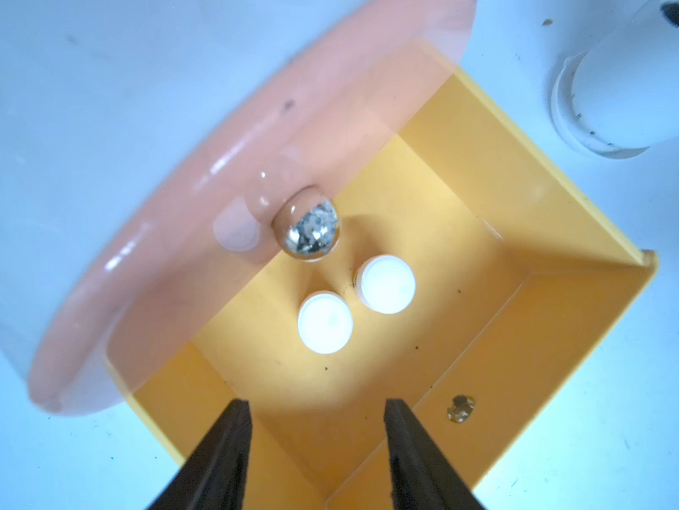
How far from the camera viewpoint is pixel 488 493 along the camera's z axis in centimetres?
30.1

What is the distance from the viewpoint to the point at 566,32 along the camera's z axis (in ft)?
1.14

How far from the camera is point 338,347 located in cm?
16.8

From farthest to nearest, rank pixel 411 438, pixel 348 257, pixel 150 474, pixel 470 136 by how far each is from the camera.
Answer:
pixel 150 474 > pixel 348 257 > pixel 470 136 > pixel 411 438

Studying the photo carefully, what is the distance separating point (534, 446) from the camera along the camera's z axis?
30.9cm

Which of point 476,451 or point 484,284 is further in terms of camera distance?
point 484,284

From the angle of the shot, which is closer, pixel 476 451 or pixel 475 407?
pixel 476 451

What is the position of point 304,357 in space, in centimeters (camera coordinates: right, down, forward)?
(-2.6, 6.6, 19.9)

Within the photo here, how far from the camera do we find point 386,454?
193mm

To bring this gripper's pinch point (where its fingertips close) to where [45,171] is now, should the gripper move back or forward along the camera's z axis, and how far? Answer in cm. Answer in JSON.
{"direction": "back", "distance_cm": 4.7}

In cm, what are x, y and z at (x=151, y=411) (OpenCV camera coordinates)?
(-8.4, 6.5, 12.2)

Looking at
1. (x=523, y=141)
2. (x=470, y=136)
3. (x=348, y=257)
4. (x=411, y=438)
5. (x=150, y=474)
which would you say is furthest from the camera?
(x=150, y=474)

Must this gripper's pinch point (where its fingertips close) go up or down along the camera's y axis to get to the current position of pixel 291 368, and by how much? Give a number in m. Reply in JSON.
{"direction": "down", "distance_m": 0.025}

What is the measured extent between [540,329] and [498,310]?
0.04 m

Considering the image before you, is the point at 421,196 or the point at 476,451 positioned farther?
the point at 421,196

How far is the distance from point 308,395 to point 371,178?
0.496 ft

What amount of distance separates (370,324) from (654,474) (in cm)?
35.4

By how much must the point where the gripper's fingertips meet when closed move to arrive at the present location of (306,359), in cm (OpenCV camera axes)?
(-1.7, 1.9, 10.3)

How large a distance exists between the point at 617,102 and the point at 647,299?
0.651 feet

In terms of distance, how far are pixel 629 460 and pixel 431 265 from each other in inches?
12.27

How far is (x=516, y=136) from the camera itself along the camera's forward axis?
0.14 metres

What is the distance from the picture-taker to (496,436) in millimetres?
144

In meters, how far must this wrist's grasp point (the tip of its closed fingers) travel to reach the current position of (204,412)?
0.10

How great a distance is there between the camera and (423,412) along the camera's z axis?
0.20m

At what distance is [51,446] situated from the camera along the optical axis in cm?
26.9

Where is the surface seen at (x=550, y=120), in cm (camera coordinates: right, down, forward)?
(23.6, -14.1, 33.6)

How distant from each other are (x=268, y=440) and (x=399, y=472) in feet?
0.44
